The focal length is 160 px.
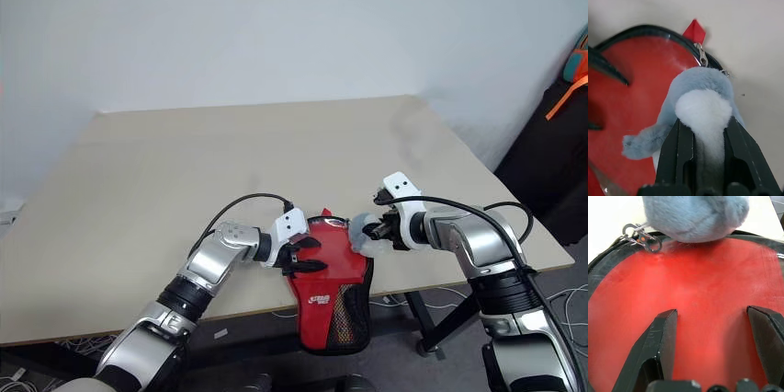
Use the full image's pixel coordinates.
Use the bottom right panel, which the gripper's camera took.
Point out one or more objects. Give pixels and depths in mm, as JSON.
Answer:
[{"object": "table tennis paddle", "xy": [688, 306], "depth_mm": 116}]

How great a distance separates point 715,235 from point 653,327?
3.07 inches

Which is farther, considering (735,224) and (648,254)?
(648,254)

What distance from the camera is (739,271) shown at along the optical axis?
12.6cm

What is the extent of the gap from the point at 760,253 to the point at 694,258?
5.7 cm

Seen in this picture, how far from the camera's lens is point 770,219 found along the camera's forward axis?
165mm

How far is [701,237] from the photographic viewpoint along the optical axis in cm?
11.4

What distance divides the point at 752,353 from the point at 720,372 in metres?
0.023

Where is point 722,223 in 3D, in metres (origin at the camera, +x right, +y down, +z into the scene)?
(0.024, -0.046, 0.102)

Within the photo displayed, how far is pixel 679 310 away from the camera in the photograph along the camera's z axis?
0.115 meters

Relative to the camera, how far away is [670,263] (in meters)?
0.137

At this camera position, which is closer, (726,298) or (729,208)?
(729,208)

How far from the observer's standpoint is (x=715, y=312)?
112 millimetres

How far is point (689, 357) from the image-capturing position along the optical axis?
0.096 m

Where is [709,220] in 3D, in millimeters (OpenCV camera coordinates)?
(15, -47, 102)

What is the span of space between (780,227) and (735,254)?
7.0 centimetres

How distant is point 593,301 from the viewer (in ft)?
0.405

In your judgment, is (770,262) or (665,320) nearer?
(665,320)
